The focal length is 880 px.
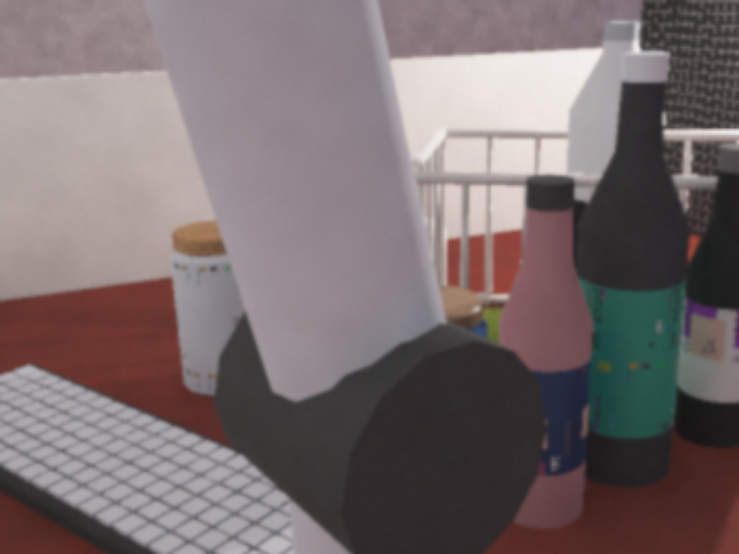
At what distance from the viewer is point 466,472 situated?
320mm

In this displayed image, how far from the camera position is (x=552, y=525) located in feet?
1.91

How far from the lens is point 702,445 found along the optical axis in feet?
2.22

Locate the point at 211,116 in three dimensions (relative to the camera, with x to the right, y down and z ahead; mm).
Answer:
(-48, -49, 273)

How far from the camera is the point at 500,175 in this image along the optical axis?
0.71m

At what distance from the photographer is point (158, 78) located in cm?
107.0

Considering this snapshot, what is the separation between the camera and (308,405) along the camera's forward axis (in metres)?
0.31

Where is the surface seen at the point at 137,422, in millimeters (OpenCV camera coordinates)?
(-185, 117, 717)

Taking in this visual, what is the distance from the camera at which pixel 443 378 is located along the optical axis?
302 millimetres

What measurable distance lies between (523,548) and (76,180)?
735 millimetres

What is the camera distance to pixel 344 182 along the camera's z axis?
27.9cm

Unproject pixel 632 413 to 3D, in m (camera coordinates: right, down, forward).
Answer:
(0.184, 0.096, 0.606)

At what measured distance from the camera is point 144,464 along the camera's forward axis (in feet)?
2.14
